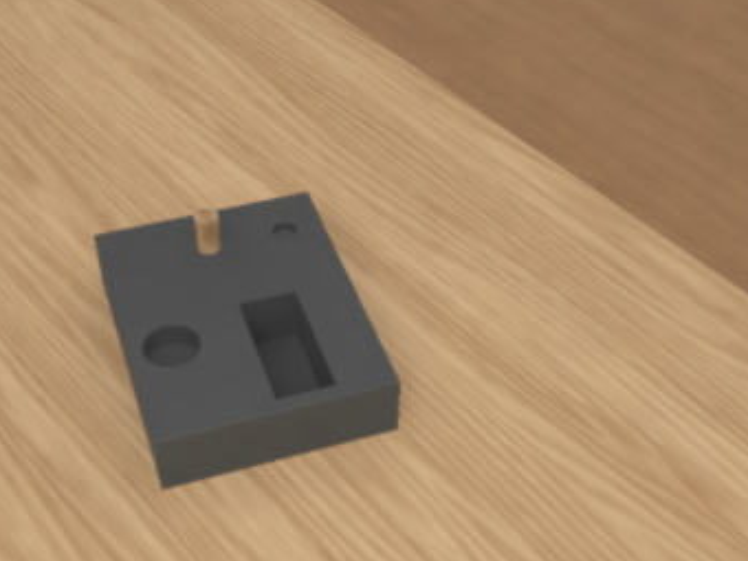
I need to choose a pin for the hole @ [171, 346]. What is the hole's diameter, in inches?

0.9 in.

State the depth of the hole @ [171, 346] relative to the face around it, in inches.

0.4 in.

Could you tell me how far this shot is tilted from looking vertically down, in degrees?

47 deg.

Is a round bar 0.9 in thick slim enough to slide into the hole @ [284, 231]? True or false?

False.

